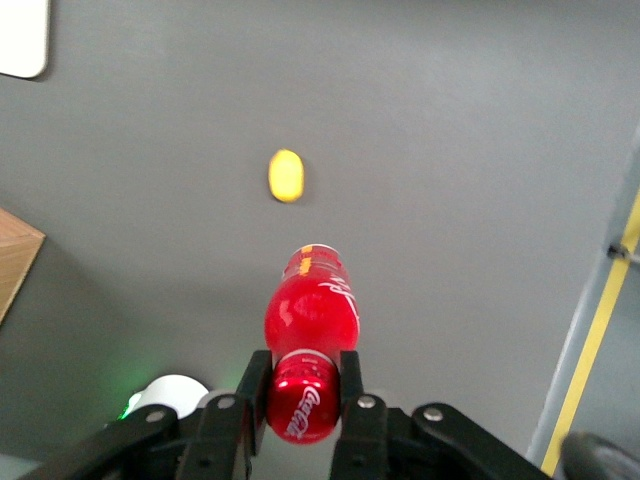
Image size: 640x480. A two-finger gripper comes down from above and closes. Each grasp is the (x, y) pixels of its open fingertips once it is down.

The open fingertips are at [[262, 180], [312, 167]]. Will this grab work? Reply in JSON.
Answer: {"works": true}

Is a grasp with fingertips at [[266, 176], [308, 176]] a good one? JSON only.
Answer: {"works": true}

